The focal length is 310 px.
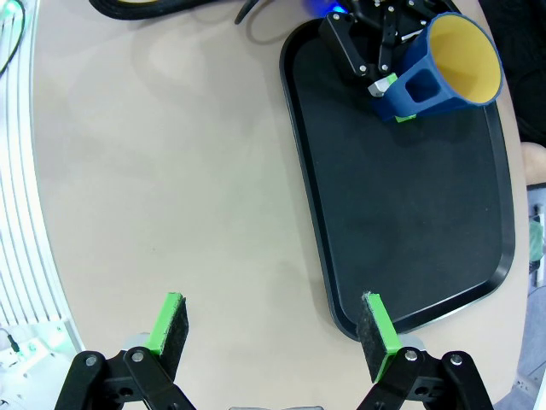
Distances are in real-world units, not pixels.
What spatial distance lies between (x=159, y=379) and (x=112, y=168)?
254mm

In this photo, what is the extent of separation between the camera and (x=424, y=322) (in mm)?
308

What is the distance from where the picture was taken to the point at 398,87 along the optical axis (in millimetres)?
216

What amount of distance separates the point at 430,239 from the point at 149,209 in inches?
11.67

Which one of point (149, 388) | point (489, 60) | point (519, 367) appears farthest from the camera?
point (519, 367)

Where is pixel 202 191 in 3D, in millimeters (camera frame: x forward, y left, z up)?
(286, 68, 20)

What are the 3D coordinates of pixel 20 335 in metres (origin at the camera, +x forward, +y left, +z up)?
(0.392, 0.464, -0.224)

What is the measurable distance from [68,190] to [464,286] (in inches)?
18.31

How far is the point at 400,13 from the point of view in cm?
20.7

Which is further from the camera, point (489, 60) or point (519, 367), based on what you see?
point (519, 367)

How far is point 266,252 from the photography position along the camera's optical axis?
29.7 centimetres

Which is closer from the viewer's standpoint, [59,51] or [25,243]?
[59,51]

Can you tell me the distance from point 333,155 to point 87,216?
25.6cm

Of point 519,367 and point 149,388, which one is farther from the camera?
point 519,367

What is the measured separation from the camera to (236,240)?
0.29m

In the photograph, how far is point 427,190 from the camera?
1.005 feet

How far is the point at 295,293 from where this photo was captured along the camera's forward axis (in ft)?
0.99

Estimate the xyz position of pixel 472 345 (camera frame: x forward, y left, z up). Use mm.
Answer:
(339, -275, -184)

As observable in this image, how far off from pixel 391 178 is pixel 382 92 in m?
0.10

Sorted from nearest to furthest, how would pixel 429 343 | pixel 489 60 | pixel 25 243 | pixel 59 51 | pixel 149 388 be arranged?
pixel 149 388 < pixel 489 60 < pixel 59 51 < pixel 429 343 < pixel 25 243

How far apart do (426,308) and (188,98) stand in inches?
13.56

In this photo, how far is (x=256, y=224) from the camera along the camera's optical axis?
0.29 metres

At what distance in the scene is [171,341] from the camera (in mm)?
101
